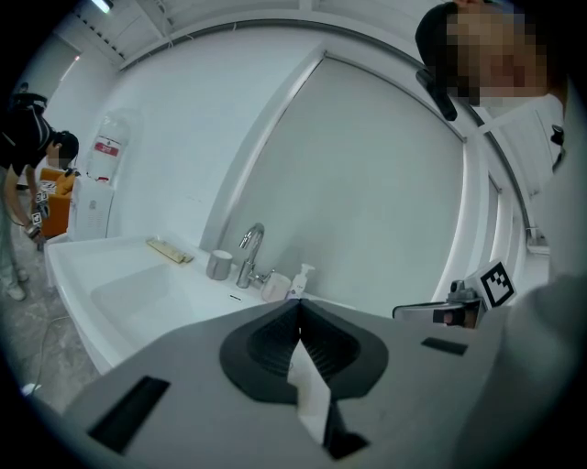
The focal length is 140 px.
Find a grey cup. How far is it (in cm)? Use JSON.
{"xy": [220, 265], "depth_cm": 44.4}
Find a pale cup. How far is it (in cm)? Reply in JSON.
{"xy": [274, 286], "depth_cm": 45.2}
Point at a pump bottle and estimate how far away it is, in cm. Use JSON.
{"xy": [300, 278], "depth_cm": 50.2}
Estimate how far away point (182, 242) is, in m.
0.529
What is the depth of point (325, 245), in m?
0.701
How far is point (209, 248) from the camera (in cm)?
62.6
